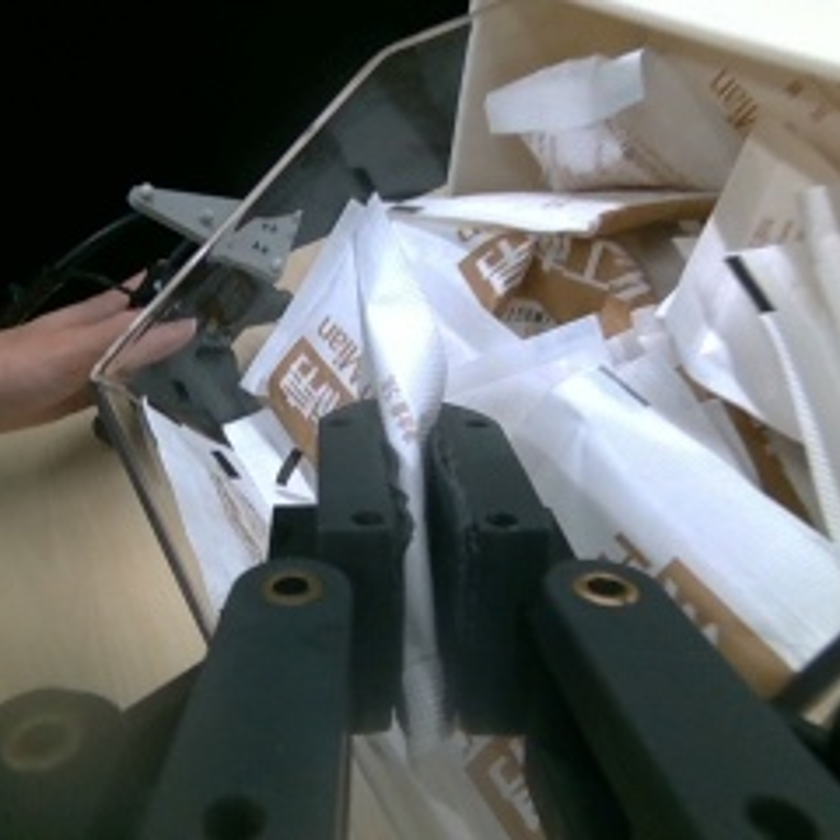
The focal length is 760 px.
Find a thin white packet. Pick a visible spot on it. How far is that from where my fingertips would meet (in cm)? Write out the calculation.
Where the fingertips would meet: at (394, 463), depth ≈ 11.2 cm
Thin white packet: at (607, 113), depth ≈ 14.3 cm
Forward = object depth − fingertip depth = 14.3 − 11.2 = 3.1 cm
Right of the fingertips ≈ 4.3 cm
Down from the fingertips ≈ -6.4 cm
Straight-line distance = √(forward² + right² + down²) = √(3.1² + 4.3² + (-6.4)²) = 8.3 cm
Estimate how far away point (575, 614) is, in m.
0.065
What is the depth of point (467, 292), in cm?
14.4
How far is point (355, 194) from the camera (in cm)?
17.5
